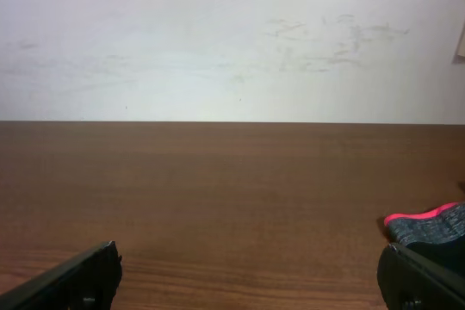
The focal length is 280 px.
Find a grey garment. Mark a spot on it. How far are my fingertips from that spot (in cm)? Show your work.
Where the fingertips would meet: pixel (248, 256), depth ~ 9.5 cm
Grey garment: pixel (439, 229), depth ~ 31.5 cm
Ahead = object depth - fingertip depth = 31.5 - 9.5 = 22.0 cm
Right of the fingertips ~ 21.7 cm
Down from the fingertips ~ 5.1 cm
Straight-line distance = sqrt(ahead**2 + right**2 + down**2) = sqrt(22.0**2 + 21.7**2 + 5.1**2) = 31.3 cm
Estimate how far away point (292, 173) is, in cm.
44.6
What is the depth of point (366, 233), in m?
0.330
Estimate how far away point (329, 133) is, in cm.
56.8
